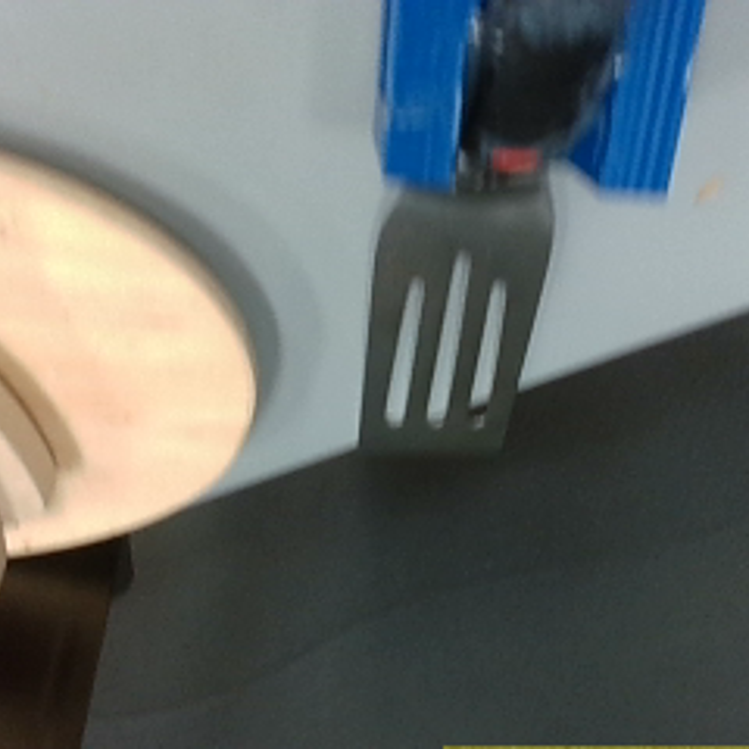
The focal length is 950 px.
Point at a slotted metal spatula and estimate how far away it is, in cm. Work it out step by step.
Location: (463, 257)
Edges: (401, 197), (550, 241)
Size in pixels = √((550 − 401)² + (241 − 197)²) = 155 px
True size ≈ 3.7 cm
Distance from the camera = focal length × true size / size in pixels = 950 × 3.7 / 155 = 22.7 cm
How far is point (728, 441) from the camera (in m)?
0.410
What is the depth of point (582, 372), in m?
0.466
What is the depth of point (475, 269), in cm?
22.9
